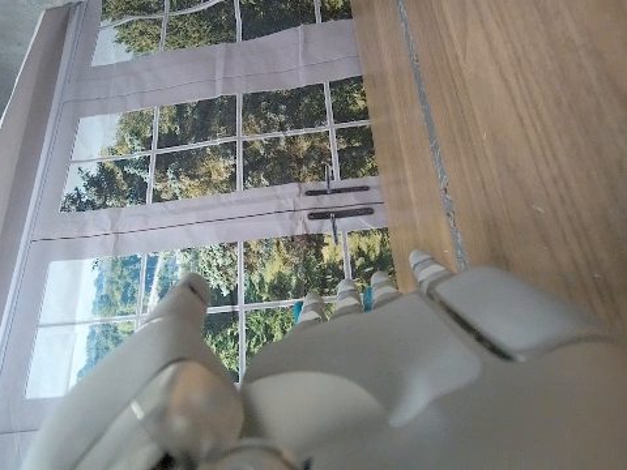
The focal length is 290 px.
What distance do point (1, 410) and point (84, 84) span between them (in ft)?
2.227

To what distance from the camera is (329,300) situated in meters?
0.515

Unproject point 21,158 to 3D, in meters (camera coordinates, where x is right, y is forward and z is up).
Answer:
(-0.682, 0.646, 0.164)

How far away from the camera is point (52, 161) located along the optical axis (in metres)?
0.641

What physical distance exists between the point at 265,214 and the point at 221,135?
8.22 inches

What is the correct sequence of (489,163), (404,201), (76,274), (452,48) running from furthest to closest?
1. (76,274)
2. (404,201)
3. (452,48)
4. (489,163)

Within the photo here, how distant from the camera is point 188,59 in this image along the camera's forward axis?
712mm

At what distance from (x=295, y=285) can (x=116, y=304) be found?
0.344m

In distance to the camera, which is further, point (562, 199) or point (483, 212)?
point (483, 212)

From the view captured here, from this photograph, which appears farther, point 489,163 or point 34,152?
point 34,152

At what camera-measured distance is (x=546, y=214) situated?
16.1 centimetres

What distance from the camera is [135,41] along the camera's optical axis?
2.447 feet

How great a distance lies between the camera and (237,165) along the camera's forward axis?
608mm

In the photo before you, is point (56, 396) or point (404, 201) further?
point (56, 396)

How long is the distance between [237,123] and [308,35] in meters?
0.265

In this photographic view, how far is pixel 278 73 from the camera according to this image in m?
0.680

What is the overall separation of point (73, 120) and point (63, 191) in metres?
0.179

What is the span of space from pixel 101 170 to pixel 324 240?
521mm

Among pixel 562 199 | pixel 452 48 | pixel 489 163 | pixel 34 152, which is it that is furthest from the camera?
pixel 34 152

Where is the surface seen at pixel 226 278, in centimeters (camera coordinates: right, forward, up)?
(-16.4, 53.6, -7.6)

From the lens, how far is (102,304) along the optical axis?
1.746 ft

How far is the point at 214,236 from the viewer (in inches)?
22.11

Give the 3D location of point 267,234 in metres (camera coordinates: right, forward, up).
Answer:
(-0.091, 0.556, 0.001)
